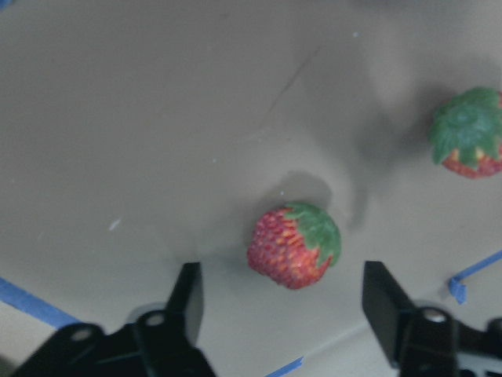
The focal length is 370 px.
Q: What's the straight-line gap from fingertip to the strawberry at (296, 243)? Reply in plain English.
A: Roughly 1.4 in.
